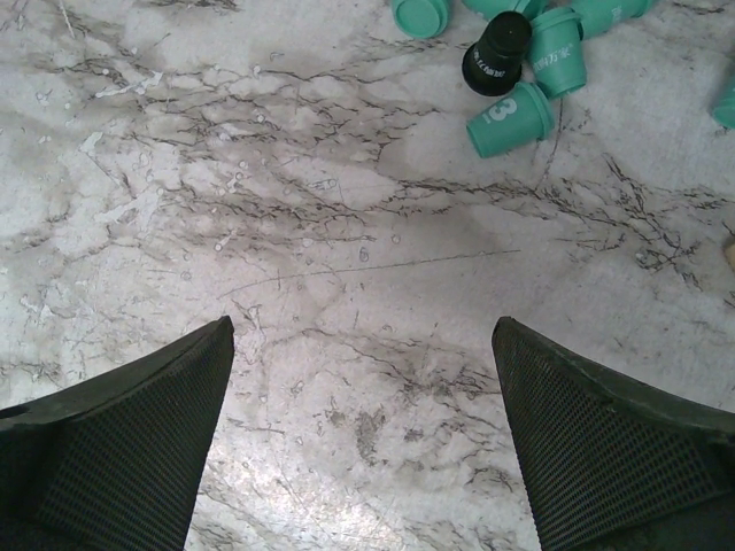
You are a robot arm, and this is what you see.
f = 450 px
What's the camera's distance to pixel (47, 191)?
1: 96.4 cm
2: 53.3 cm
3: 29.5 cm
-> 3
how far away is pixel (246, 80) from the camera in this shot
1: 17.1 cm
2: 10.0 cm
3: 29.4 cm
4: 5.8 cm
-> 3
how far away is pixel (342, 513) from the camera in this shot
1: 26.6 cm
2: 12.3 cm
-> 1
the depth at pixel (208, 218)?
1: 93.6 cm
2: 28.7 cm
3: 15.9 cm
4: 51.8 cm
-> 2
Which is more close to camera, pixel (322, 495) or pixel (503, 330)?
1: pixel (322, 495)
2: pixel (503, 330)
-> 2
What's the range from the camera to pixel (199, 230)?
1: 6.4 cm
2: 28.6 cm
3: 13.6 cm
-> 2
